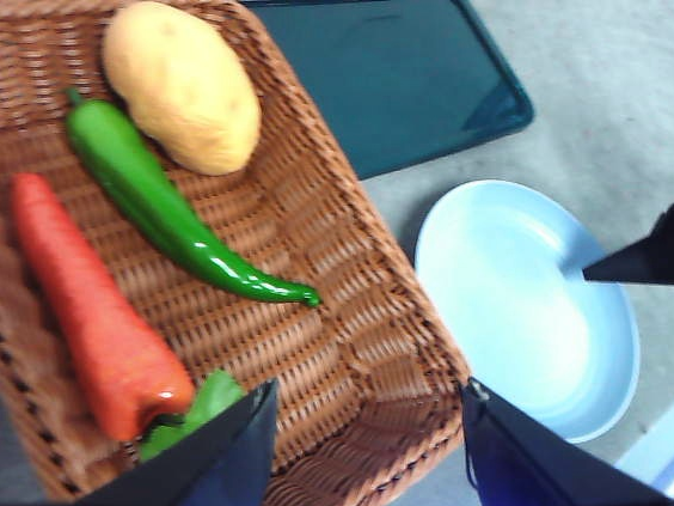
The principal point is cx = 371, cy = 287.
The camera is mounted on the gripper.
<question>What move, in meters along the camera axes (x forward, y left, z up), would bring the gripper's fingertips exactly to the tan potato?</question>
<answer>0.142, 0.094, 0.129</answer>
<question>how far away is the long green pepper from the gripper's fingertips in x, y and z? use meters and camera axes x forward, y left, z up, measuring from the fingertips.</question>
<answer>0.149, 0.103, 0.063</answer>
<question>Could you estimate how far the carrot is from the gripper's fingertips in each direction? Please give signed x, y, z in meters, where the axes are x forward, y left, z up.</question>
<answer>0.109, 0.125, 0.014</answer>
